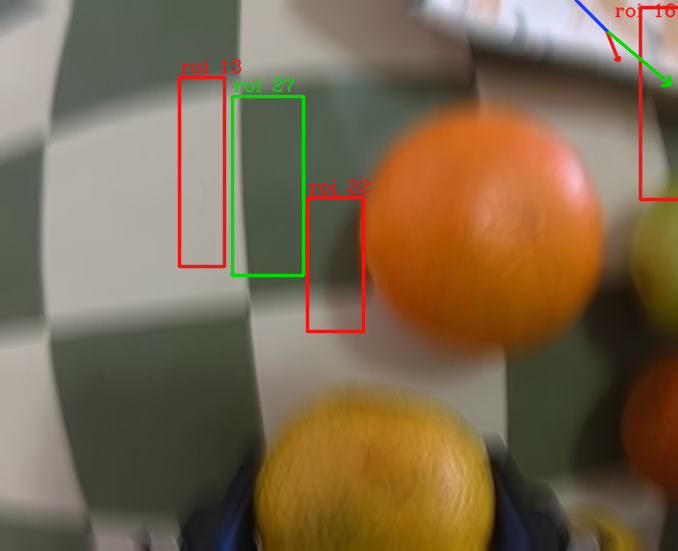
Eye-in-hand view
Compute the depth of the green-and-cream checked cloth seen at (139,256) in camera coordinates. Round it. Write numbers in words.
Fourteen centimetres.
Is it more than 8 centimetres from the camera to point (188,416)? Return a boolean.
True
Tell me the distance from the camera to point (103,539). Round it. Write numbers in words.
Fourteen centimetres.
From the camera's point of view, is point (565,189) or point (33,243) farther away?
Point (33,243).
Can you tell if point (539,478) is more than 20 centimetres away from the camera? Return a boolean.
False
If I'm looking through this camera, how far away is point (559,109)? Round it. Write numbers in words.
Fourteen centimetres.
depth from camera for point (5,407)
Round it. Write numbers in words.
Fourteen centimetres.
